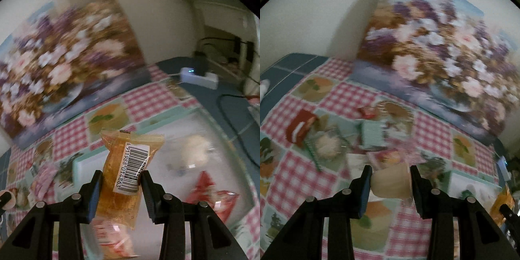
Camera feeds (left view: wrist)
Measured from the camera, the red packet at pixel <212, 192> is 5.2 inches away.
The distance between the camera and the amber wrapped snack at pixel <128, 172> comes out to 4.1 inches.
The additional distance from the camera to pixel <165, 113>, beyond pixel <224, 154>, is 4.1 inches.
